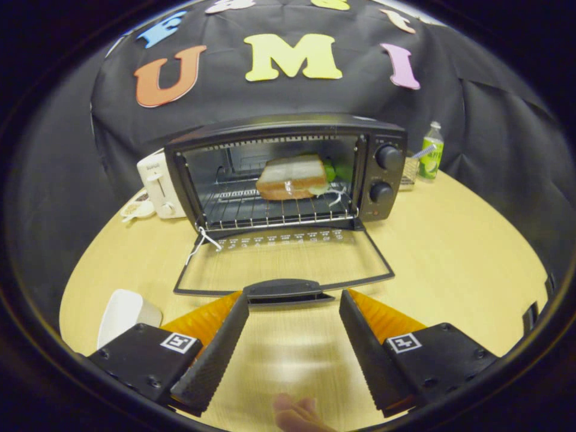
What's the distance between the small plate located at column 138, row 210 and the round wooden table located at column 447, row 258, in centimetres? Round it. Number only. 67
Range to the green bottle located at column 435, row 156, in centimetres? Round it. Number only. 38
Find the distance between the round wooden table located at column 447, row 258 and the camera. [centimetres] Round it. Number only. 23
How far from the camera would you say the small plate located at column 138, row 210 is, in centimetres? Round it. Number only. 40
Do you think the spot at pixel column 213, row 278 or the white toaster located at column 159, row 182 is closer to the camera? spot at pixel column 213, row 278
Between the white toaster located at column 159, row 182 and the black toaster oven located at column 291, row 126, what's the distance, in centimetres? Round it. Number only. 27
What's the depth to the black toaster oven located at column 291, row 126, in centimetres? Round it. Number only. 20
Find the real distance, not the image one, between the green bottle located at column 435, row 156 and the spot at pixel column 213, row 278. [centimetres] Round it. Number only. 58
